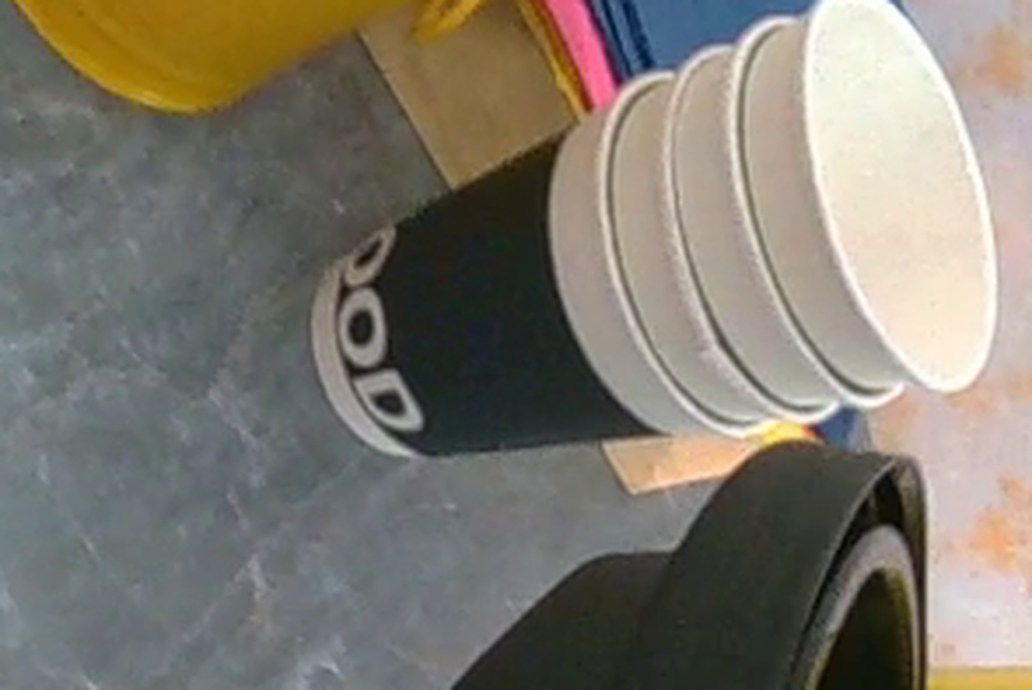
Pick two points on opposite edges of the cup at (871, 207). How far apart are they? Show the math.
True size ≈ 7.9 cm
Edges: (812, 9), (925, 388)
Size in pixels = √((925 - 812)² + (388 - 9)²) = 395 px
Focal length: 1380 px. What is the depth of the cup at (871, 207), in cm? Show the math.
Depth = focal length × true size / size in pixels = 1380 × 7.9 / 395 = 27.6 cm
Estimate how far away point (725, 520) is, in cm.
11.1
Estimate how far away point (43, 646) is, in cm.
29.8
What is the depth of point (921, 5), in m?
0.62
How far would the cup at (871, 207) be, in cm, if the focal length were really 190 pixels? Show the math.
Depth = focal length × true size / size in pixels = 190 × 7.9 / 395 = 3.8 cm
